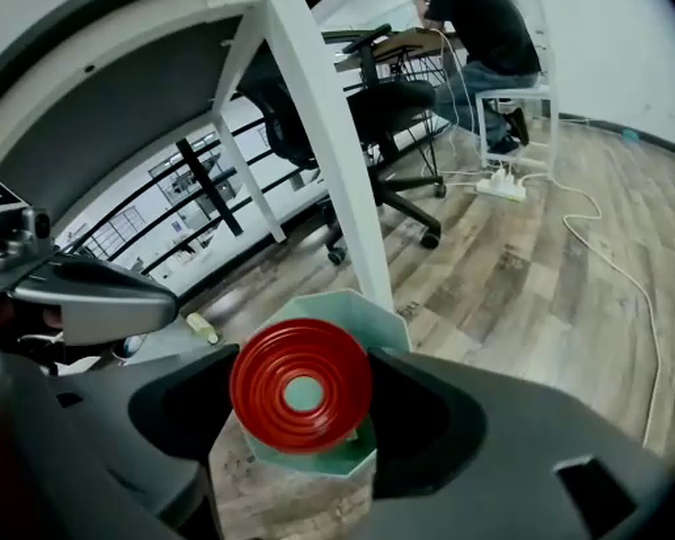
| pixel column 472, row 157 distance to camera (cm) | 102.6 |
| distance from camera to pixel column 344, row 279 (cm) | 69.0 |
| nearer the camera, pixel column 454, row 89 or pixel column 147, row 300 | pixel column 147, row 300 |
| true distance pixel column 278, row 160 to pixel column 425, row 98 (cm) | 82.9 |
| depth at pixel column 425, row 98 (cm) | 38.9 |
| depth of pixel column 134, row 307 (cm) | 7.8 |
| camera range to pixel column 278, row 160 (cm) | 96.9 |
